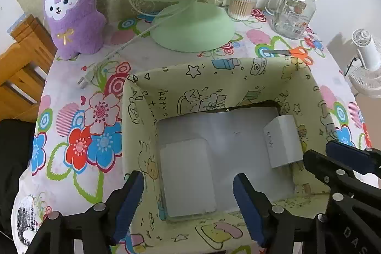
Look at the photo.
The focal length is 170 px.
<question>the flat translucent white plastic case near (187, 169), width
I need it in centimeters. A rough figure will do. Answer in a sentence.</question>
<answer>The breadth of the flat translucent white plastic case near (187, 169) is about 5 cm.</answer>
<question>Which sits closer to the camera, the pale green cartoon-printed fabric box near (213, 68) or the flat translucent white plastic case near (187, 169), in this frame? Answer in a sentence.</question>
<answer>Of the pale green cartoon-printed fabric box near (213, 68) and the flat translucent white plastic case near (187, 169), the lower depth value goes to the pale green cartoon-printed fabric box.</answer>
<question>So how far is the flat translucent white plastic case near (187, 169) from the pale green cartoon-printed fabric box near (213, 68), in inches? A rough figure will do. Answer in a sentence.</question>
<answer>The real-world distance between the flat translucent white plastic case near (187, 169) and the pale green cartoon-printed fabric box near (213, 68) is approximately 4 in.</answer>
